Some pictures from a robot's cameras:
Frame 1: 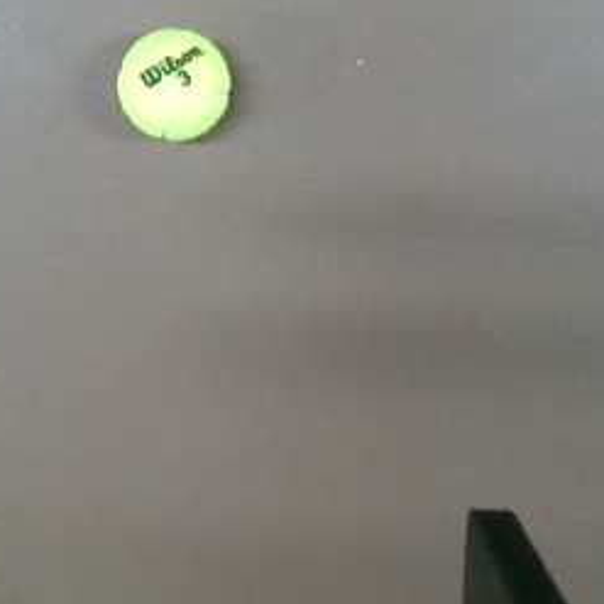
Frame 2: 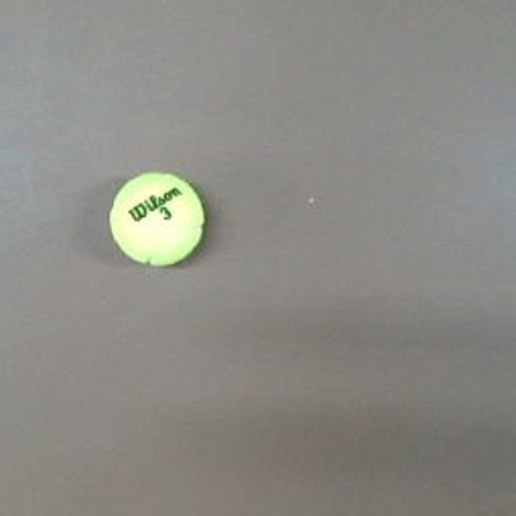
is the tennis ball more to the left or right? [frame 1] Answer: Left.
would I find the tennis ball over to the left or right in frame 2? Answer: Left.
